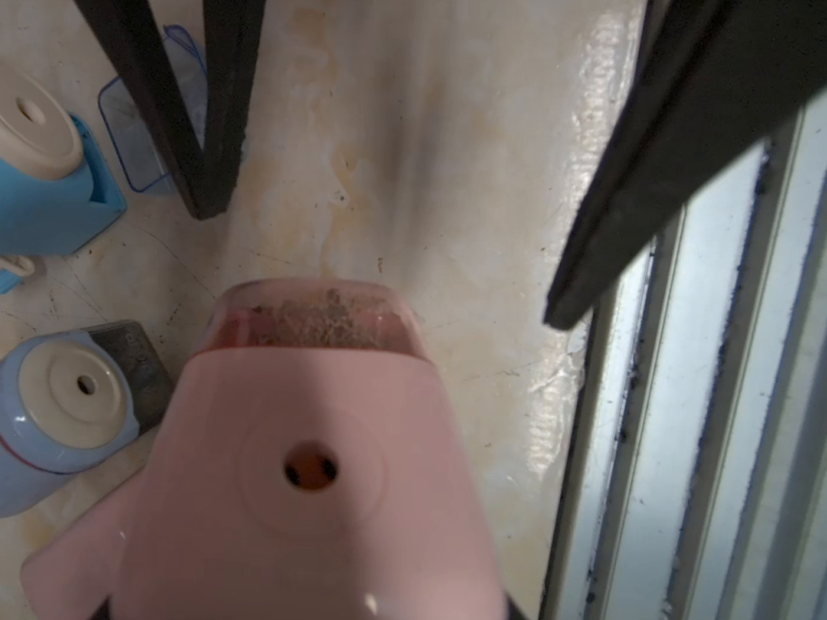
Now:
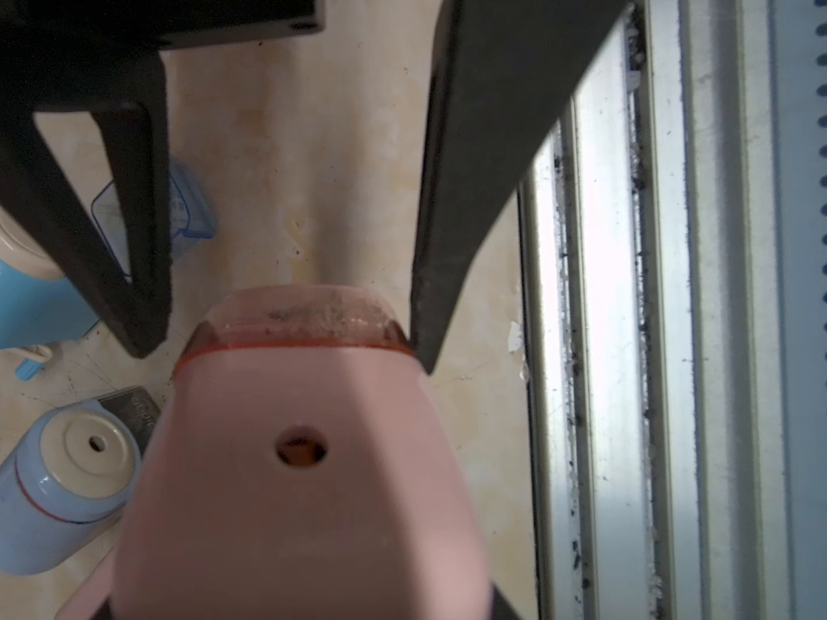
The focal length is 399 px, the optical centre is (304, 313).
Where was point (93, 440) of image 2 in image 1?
[81, 380]
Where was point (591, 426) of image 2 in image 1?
[639, 446]
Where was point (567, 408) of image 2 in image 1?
[616, 423]
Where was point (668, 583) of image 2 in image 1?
[680, 613]
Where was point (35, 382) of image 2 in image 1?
[11, 296]
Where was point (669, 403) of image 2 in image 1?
[731, 435]
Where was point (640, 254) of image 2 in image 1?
[739, 268]
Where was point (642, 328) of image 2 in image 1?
[719, 351]
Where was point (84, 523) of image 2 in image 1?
[63, 474]
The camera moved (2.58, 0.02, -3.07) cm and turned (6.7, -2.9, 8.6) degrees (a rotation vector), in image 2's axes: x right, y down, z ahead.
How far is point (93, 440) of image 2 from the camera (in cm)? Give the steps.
Match in image 1: (81, 380)
Lens distortion: small
With the camera's turn undone = (81, 380) rotated by (-6.7, 2.9, -8.6) degrees = (116, 458)
Shift in x = 116 - 93 = 23 px
Pixels from centre = 116 - 304 = -188 px
Depth = (focal length * move right - pixels from centre * move ahead) / shift = (399 * 2.58 - (-188) * (-3.07)) / 23 = (1029.42 - 577.16) / 23 = 452.26 / 23 = 19.7 cm
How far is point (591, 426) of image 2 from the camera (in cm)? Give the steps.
Match in image 1: (639, 446)
Lens distortion: small
With the camera's turn undone = (639, 446) rotated by (-6.7, 2.9, -8.6) degrees = (712, 449)
Shift in x = 712 - 591 = 121 px
Pixels from centre = 712 - 304 = 408 px
Depth = (focal length * move right - pixels from centre * move ahead) / shift = (399 * 2.58 - 408 * (-3.07)) / 121 = (1029.42 - (-1252.56)) / 121 = 2281.98 / 121 = 18.9 cm
